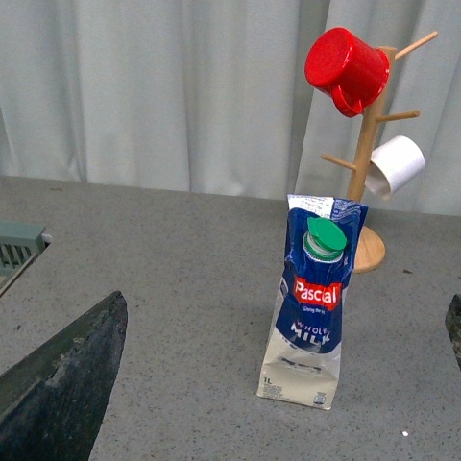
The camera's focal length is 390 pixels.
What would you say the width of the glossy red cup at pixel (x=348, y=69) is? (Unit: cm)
9.0 cm
